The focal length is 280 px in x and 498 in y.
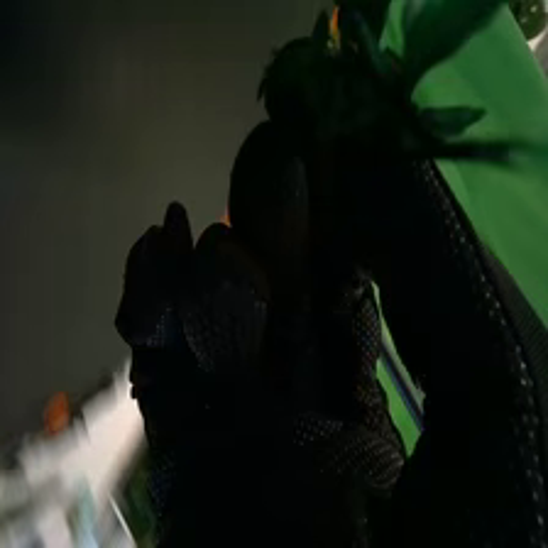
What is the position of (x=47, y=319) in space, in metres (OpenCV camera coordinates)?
(-0.133, 0.015, 0.159)

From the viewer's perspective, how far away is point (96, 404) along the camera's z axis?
25.0 cm

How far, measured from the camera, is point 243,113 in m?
0.216

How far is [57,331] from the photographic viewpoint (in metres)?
0.169

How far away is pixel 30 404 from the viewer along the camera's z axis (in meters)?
0.180

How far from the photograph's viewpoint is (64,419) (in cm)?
21.9

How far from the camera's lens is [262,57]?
0.205m

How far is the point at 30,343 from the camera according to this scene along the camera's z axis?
158mm

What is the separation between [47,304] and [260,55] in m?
0.161

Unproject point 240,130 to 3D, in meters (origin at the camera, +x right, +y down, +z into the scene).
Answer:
(-0.029, -0.065, 0.225)

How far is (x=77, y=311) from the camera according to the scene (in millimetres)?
174

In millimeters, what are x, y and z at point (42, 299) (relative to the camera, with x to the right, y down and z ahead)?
(-128, 9, 150)

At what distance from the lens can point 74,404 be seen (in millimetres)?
222
